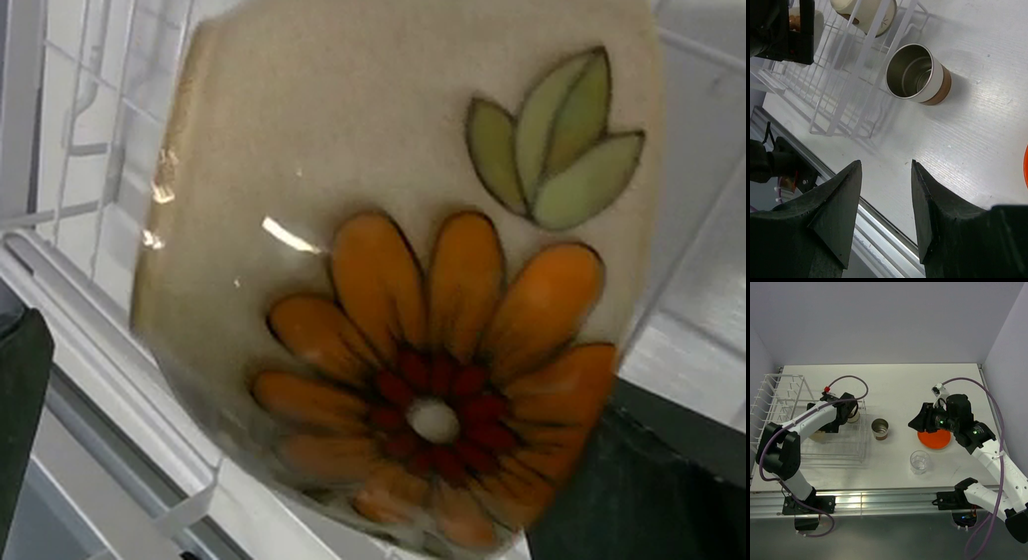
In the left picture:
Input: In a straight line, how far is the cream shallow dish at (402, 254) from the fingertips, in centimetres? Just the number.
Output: 6.8
